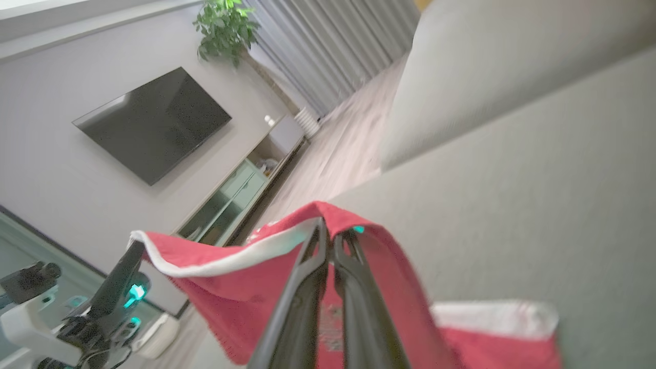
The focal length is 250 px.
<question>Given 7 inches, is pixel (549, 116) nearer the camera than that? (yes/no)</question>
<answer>no</answer>
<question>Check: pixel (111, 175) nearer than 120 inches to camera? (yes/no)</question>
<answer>yes</answer>
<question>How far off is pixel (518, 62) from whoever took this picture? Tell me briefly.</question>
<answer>Around 18.1 inches.</answer>
